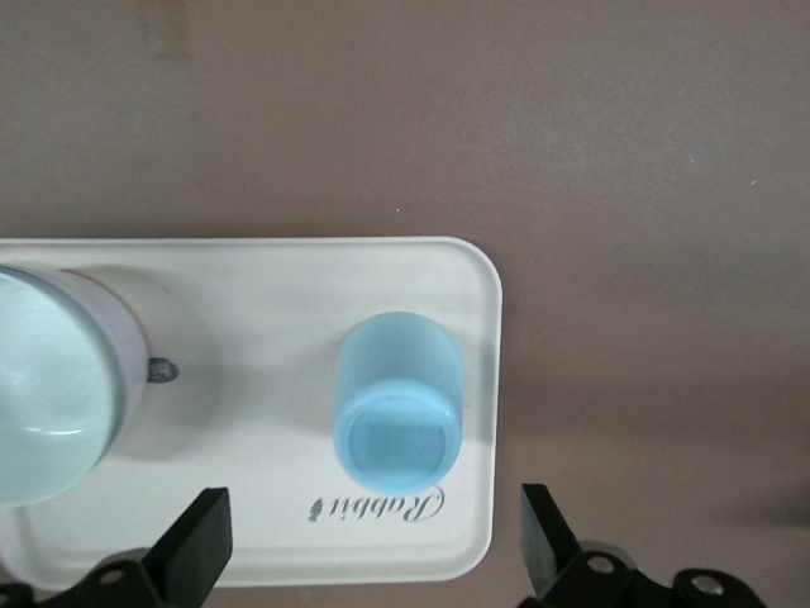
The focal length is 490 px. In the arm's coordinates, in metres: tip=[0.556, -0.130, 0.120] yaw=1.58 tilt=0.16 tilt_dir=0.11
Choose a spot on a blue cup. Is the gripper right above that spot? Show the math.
Blue cup: at (395, 419)
Spot straight below the gripper: (382, 432)
Gap right in the picture ≈ 0.006 m
Gap up in the picture ≈ 0.005 m
Picture right, in the arm's axes = (cos(yaw), sin(yaw)) = (cos(1.58), sin(1.58)) = (-0.009, 1.000)
Picture up, in the arm's axes = (-sin(yaw), cos(yaw)) = (-1.000, -0.009)
Move = gap right · picture right + gap up · picture up = 0.006 · (-0.009, 1.000) + 0.005 · (-1.000, -0.009) = (-0.005, 0.006) m
Target = tip + move = (0.556, -0.130) + (-0.005, 0.006) = (0.551, -0.124) m
Distance to move = √((-0.005)² + 0.006²) = 0.008 m
Lined up (within 0.02 m)? 0.008 < 0.02, so yes
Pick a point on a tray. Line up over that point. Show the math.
Tray: at (252, 532)
Spot straight below the gripper: (382, 432)
Gap right in the picture ≈ -0.090 m
Gap up in the picture ≈ -0.114 m
Picture right, in the arm's axes = (cos(yaw), sin(yaw)) = (cos(1.58), sin(1.58)) = (-0.009, 1.000)
Picture up, in the arm's axes = (-sin(yaw), cos(yaw)) = (-1.000, -0.009)
Move = gap right · picture right + gap up · picture up = -0.090 · (-0.009, 1.000) + (-0.114) · (-1.000, -0.009) = (0.115, -0.089) m
Target = tip + move = (0.556, -0.130) + (0.115, -0.089) = (0.671, -0.219) m
Distance to move = √(0.115² + (-0.089)²) = 0.145 m
Lined up before moving (within 0.02 m)? 0.145 ≥ 0.02, so no
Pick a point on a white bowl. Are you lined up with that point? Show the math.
White bowl: at (44, 393)
Spot straight below the gripper: (382, 432)
Gap right in the picture ≈ -0.190 m
Gap up in the picture ≈ -0.007 m, ignoring height (the point only appears above the landing spot because of the viewpoint)
Picture right, in the arm's axes = (cos(yaw), sin(yaw)) = (cos(1.58), sin(1.58)) = (-0.009, 1.000)
Picture up, in the arm's axes = (-sin(yaw), cos(yaw)) = (-1.000, -0.009)
Move = gap right · picture right + gap up · picture up = -0.190 · (-0.009, 1.000) + (-0.007) · (-1.000, -0.009) = (0.009, -0.190) m
Target = tip + move = (0.556, -0.130) + (0.009, -0.190) = (0.565, -0.320) m
Distance to move = √(0.009² + (-0.190)²) = 0.190 m
Lined up (within 0.02 m)? 0.190 ≥ 0.02, so no
